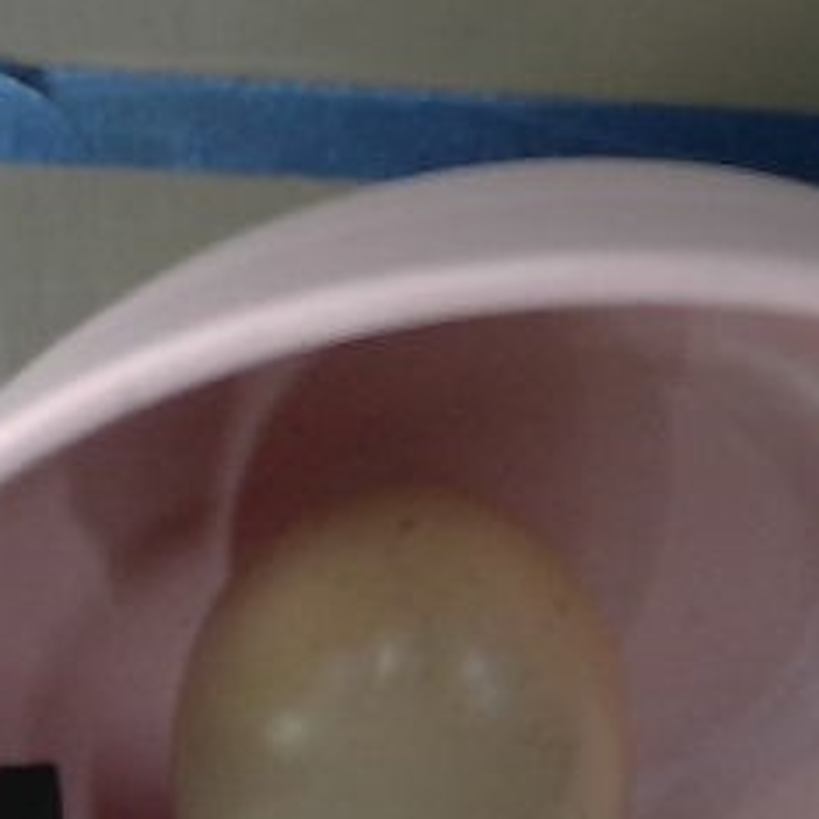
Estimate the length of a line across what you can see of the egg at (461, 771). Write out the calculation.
Actual span ≈ 4.1 cm
Opposite edges: (173, 771), (628, 771)
Apparent span = 628 - 173 = 455 px
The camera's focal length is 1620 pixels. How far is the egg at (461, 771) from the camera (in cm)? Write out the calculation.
Distance from the camera = focal length × actual span / apparent span = 1620 × 4.1 / 455 = 14.6 cm
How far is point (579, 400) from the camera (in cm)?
15.0
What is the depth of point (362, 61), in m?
0.144
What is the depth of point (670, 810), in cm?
17.1
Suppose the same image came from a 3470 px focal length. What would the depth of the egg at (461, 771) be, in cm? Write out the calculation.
Distance from the camera = focal length × actual span / apparent span = 3470 × 4.1 / 455 = 31.3 cm
